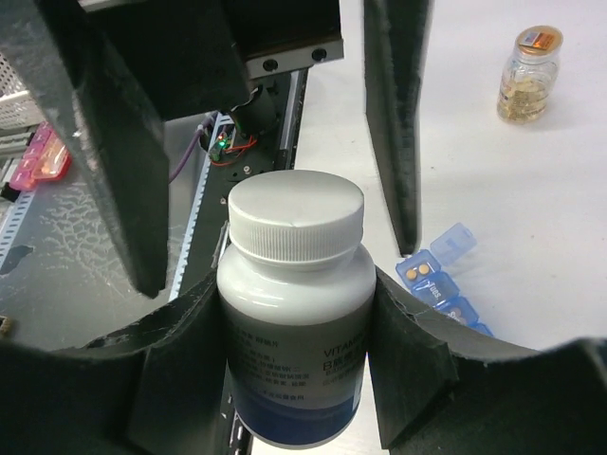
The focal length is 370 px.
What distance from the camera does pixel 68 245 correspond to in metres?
0.56

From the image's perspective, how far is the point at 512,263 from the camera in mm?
359

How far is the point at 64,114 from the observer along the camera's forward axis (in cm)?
9.5

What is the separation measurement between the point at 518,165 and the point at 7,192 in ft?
2.60

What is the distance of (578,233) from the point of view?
1.158 ft

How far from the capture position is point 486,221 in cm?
38.4

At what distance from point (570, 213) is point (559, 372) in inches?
15.77

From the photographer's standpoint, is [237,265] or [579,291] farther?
[579,291]

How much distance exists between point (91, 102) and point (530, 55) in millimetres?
389

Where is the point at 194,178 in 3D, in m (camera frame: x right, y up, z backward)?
(-0.157, 0.073, -0.536)

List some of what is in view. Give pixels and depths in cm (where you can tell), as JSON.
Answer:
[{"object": "ribbed white cap", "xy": [297, 216], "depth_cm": 9.2}, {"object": "blue organiser strip", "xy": [444, 280], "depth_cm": 35.4}, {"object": "small glass jar", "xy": [526, 76]}, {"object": "white vitamin bottle", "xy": [294, 313], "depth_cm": 9.5}]

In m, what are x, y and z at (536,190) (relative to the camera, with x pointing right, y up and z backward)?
(0.243, 0.040, -0.382)

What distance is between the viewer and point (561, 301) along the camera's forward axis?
1.093 ft

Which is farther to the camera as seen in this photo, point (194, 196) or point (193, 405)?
point (194, 196)

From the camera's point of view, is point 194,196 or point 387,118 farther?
point 194,196

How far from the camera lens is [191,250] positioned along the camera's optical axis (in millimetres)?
481

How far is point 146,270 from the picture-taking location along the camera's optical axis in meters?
0.11

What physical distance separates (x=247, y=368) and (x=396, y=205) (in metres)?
0.06
